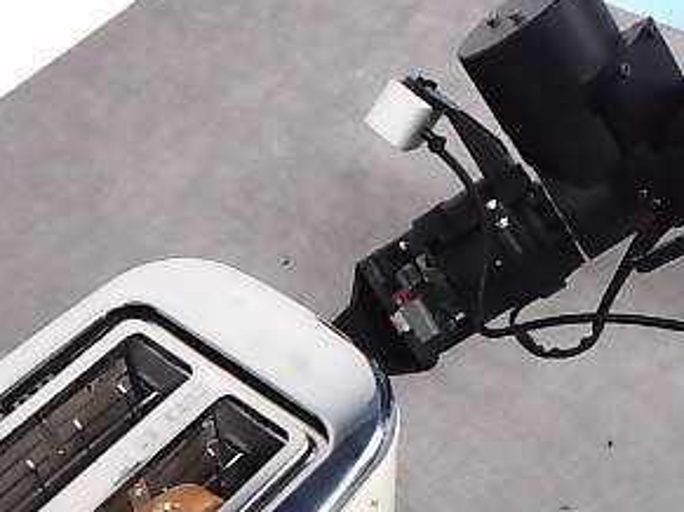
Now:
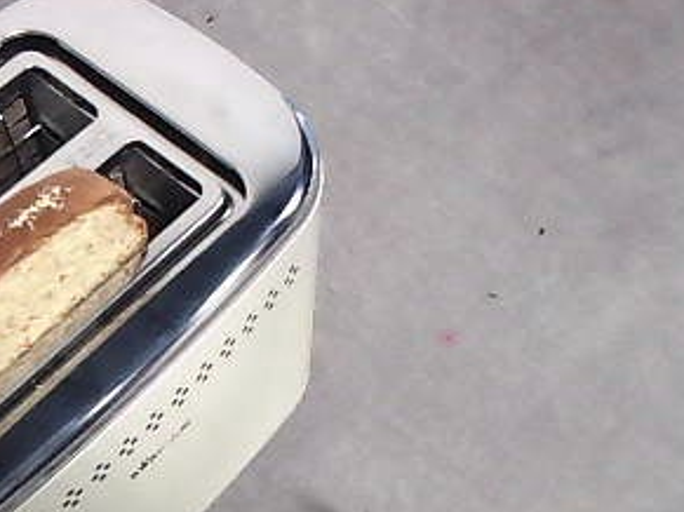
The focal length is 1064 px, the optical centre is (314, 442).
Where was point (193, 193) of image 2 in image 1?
[280, 439]
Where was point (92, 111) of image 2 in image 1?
[187, 369]
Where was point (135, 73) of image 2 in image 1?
[223, 333]
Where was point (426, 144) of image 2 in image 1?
[492, 365]
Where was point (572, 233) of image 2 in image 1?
[640, 444]
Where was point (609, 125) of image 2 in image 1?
[668, 340]
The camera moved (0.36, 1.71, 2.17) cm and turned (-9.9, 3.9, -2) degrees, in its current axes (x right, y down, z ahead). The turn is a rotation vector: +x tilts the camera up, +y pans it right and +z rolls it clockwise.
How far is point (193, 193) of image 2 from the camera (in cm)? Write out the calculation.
In image 1: (280, 439)
Lens distortion: small
With the camera's turn undone = (280, 439) rotated by (9.9, -3.9, 2) degrees = (209, 250)
Parallax in y = 250 - 193 = 57 px
Pixels from centre = 250 - 442 = -192 px
Depth = (focal length * move down - pixels from centre * move ahead) / parallax = (1064 * 1.71 - (-192) * 2.17) / 57 = (1819.44 - (-416.64)) / 57 = 2236.08 / 57 = 39.2 cm
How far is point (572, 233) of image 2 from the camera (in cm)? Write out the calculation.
In image 1: (640, 444)
Lens distortion: small
With the camera's turn undone = (640, 444) rotated by (9.9, -3.9, 2) degrees = (569, 270)
Parallax in y = 270 - 233 = 37 px
Pixels from centre = 270 - 442 = -172 px
Depth = (focal length * move down - pixels from centre * move ahead) / parallax = (1064 * 1.71 - (-172) * 2.17) / 37 = (1819.44 - (-373.24)) / 37 = 2192.68 / 37 = 59.3 cm
